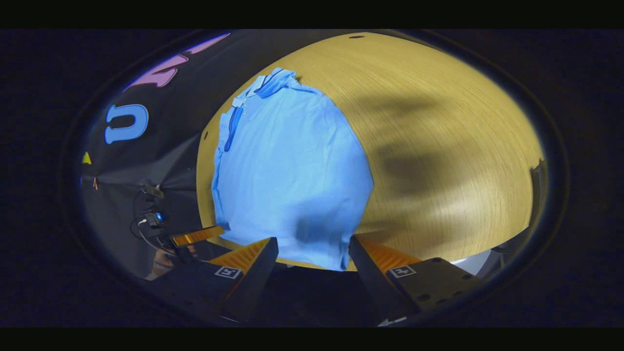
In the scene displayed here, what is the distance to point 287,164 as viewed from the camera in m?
0.206

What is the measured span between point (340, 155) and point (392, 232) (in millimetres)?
115

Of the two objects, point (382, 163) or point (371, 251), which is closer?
point (371, 251)

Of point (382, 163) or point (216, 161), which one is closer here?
point (382, 163)

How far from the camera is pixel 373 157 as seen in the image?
14.9 centimetres

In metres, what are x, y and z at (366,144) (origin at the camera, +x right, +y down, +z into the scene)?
(0.061, -0.055, 0.153)

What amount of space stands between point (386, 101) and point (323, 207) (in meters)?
0.174

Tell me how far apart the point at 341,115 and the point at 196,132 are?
2.426ft

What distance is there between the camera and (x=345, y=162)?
16.1cm

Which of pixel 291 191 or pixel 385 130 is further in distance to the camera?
pixel 291 191

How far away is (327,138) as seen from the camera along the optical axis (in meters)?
0.175

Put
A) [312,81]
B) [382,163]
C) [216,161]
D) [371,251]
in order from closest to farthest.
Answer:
[371,251], [382,163], [312,81], [216,161]

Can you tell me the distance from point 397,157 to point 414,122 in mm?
57

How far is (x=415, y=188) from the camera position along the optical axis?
0.407 feet

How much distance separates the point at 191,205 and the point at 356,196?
42.98 inches

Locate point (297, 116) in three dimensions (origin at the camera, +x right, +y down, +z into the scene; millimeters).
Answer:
(-24, -124, 203)

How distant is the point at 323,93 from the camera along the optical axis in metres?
0.182

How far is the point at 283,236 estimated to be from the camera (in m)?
0.204

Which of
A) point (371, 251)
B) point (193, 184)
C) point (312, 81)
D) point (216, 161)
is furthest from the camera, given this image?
point (193, 184)

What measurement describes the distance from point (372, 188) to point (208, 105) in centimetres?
77.4

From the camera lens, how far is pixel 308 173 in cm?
18.7

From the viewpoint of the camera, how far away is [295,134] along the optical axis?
0.667 ft

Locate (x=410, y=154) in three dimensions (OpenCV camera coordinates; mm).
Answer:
(103, -39, 126)
